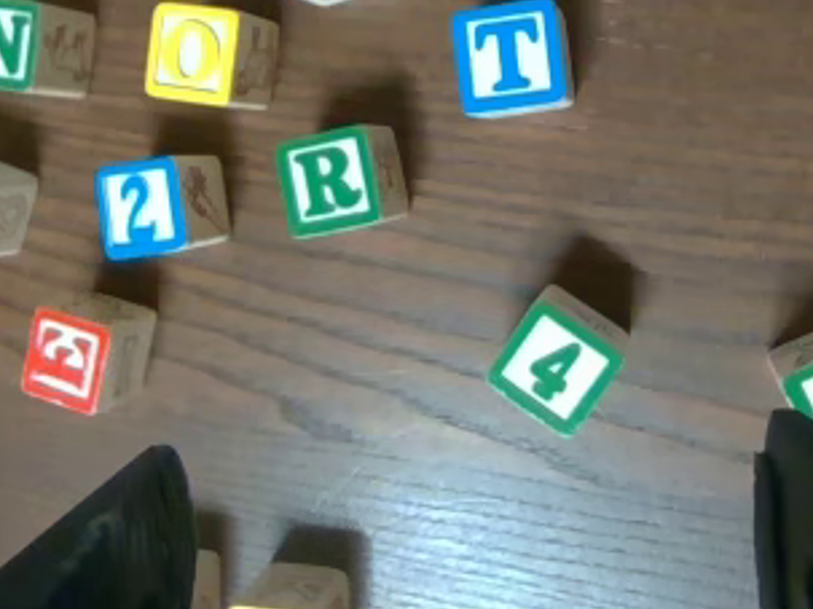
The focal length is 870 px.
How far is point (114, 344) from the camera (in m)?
0.285
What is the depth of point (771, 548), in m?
0.093
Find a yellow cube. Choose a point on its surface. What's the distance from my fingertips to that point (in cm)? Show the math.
Where the fingertips would meet: pixel (448, 503), depth ≈ 9.5 cm
Yellow cube: pixel (210, 44), depth ≈ 27.0 cm
Forward = object depth − fingertip depth = 27.0 − 9.5 = 17.5 cm
Right of the fingertips ≈ -7.4 cm
Down from the fingertips ≈ -7.8 cm
Total distance = √(forward² + right² + down²) = √(17.5² + (-7.4)² + (-7.8)²) = 20.5 cm
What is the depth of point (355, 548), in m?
0.297
